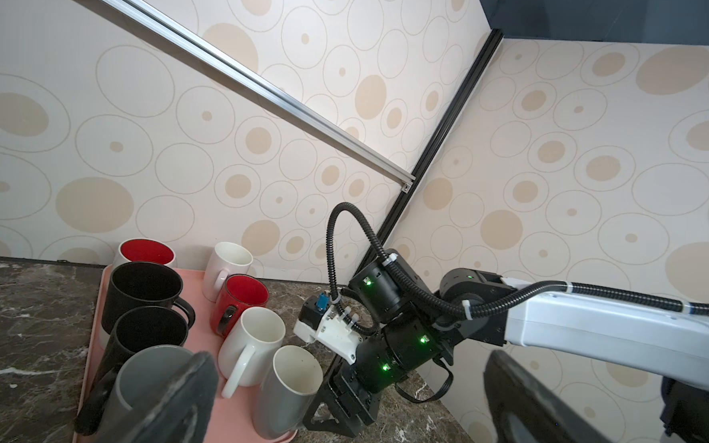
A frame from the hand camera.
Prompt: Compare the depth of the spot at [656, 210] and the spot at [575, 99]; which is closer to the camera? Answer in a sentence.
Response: Between the spot at [656, 210] and the spot at [575, 99], the one closer to the camera is the spot at [656, 210].

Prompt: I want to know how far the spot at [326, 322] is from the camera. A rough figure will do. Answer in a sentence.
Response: From where the picture was taken, the spot at [326, 322] is about 35 cm away.

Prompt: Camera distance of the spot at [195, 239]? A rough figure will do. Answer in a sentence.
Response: The distance from the camera to the spot at [195, 239] comes out to 62 cm.

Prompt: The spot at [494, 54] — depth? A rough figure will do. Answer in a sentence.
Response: The spot at [494, 54] lies at roughly 86 cm from the camera.

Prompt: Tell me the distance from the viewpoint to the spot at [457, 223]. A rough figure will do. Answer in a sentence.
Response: The camera is separated from the spot at [457, 223] by 84 cm.

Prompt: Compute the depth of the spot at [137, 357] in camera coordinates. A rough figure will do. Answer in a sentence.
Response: The range from the camera to the spot at [137, 357] is 28 cm.

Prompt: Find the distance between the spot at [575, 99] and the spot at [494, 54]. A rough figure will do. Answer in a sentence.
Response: The real-world distance between the spot at [575, 99] and the spot at [494, 54] is approximately 29 cm.

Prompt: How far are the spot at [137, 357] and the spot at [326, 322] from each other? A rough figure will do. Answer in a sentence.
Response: From the spot at [137, 357] to the spot at [326, 322] it is 20 cm.

